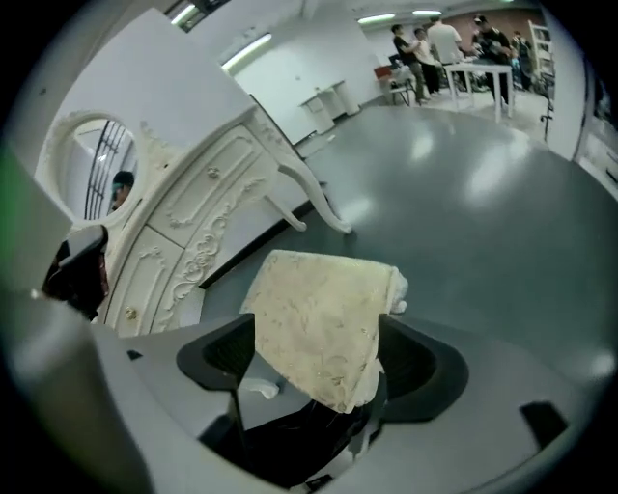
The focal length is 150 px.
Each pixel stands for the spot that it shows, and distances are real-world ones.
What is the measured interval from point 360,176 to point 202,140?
3.735ft

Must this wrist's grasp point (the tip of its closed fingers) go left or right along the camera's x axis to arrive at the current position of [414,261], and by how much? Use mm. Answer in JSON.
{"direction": "right", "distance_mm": 462}

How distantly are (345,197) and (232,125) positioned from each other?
2.943ft

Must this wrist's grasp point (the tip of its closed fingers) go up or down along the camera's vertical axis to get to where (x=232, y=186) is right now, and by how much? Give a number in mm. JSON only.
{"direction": "up", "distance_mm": 219}

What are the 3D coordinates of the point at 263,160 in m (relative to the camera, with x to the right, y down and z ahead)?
(-0.151, -0.272, 0.415)

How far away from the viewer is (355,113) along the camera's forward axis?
97.26 inches

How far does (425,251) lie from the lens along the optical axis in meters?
0.552

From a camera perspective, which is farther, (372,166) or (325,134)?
(325,134)

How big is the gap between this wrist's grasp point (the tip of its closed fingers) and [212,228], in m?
0.372

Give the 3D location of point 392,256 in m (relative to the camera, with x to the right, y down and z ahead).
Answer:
(0.385, 0.049, 0.635)

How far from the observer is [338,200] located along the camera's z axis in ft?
3.604

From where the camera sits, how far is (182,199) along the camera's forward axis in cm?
28.5

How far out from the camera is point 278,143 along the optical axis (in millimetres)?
462

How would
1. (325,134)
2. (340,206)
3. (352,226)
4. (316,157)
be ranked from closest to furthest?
(352,226) < (340,206) < (316,157) < (325,134)

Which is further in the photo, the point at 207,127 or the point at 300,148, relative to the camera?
the point at 300,148

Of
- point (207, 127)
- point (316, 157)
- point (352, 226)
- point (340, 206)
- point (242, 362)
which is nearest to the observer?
point (242, 362)

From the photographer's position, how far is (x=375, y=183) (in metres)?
0.972

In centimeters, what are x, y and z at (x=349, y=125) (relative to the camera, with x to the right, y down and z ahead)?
(67.6, -212.1, 210.9)

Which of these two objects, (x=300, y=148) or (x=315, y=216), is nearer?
(x=315, y=216)

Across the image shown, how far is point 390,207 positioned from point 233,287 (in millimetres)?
1451

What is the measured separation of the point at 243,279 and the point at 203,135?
1.177 m

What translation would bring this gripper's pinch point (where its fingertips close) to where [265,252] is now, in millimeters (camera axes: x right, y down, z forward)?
(-401, 5, 1164)

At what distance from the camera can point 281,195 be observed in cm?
102.7

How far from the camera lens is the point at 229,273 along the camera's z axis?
1468mm

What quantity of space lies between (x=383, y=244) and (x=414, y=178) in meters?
0.542

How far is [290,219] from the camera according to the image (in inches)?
38.86

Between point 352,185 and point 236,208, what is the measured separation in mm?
979
